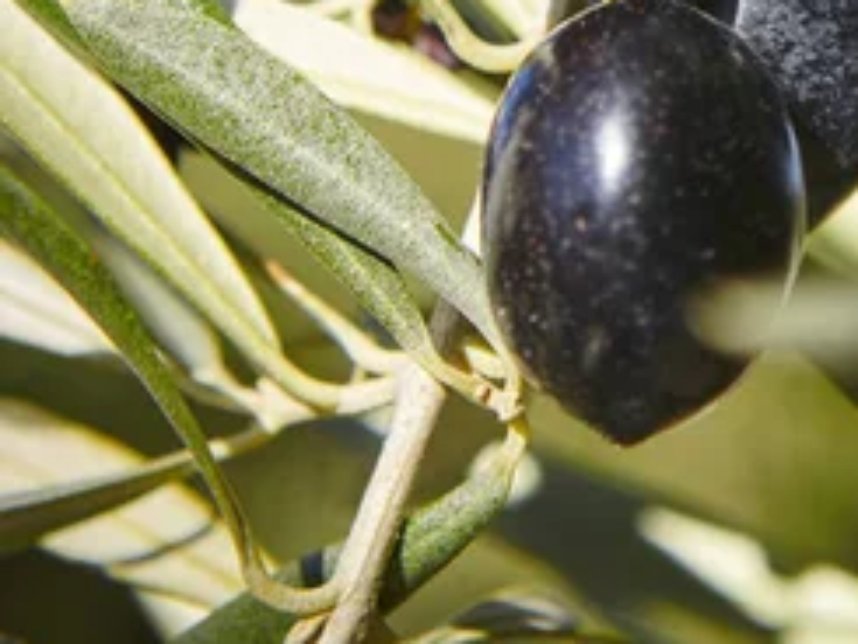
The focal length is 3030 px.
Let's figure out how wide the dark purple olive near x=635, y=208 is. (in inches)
0.6 in
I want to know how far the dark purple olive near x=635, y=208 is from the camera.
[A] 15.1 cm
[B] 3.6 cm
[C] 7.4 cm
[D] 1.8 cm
[A]
